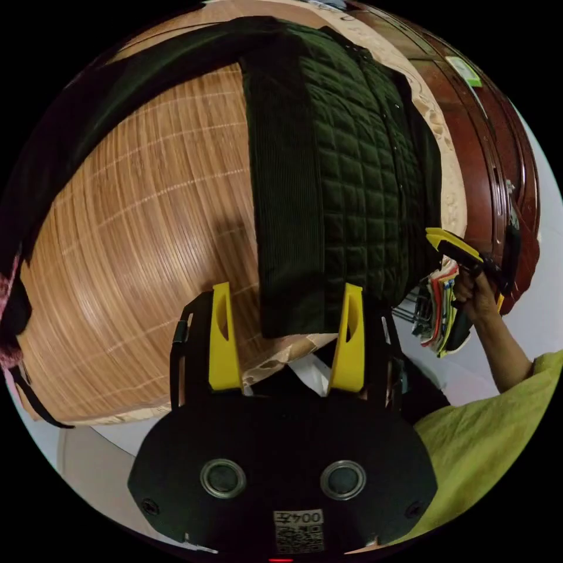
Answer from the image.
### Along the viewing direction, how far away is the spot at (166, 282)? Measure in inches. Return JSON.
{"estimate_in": 6.3}

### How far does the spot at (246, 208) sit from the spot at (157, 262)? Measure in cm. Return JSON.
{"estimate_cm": 11.9}

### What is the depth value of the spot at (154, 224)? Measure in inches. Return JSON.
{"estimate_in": 5.5}

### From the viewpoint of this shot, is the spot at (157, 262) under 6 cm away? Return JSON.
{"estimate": false}

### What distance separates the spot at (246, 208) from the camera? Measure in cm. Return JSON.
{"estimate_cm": 17.7}

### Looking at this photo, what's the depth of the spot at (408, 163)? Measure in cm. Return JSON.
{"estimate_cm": 27.0}

